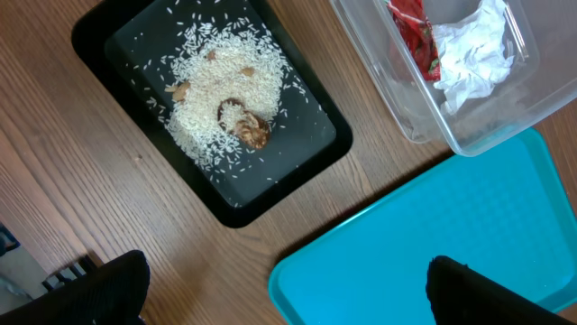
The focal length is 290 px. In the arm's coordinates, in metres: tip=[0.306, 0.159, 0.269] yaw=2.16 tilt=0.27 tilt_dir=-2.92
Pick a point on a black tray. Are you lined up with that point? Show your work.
Black tray: at (124, 34)
Going straight down, the gripper lands at: (267, 146)
Error right in the image ≈ -0.157 m
Error up in the image ≈ 0.124 m
Image right, in the arm's axes = (cos(yaw), sin(yaw)) = (cos(2.16), sin(2.16)) = (-0.556, 0.831)
Image up, in the arm's axes = (-sin(yaw), cos(yaw)) = (-0.831, -0.556)
Move = error right × image right + error up × image up = -0.157 × (-0.556, 0.831) + 0.124 × (-0.831, -0.556) = (-0.016, -0.199) m
Goal = tip + move = (0.306, 0.159) + (-0.016, -0.199) = (0.290, -0.040) m
Length of the move = √((-0.016)² + (-0.199)²) = 0.200 m
Lined up (within 0.02 m)? 0.200 ≥ 0.02, so no
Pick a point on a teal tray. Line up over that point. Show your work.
Teal tray: at (481, 212)
Going straight down, the gripper lands at: (267, 146)
Error right in the image ≈ 0.298 m
Error up in the image ≈ -0.092 m
Image right, in the arm's axes = (cos(yaw), sin(yaw)) = (cos(2.16), sin(2.16)) = (-0.556, 0.831)
Image up, in the arm's axes = (-sin(yaw), cos(yaw)) = (-0.831, -0.556)
Move = error right × image right + error up × image up = 0.298 × (-0.556, 0.831) + (-0.092) × (-0.831, -0.556) = (-0.089, 0.299) m
Goal = tip + move = (0.306, 0.159) + (-0.089, 0.299) = (0.217, 0.458) m
Length of the move = √((-0.089)² + 0.299²) = 0.312 m
Lined up before the move (within 0.02 m)? 0.312 ≥ 0.02, so no
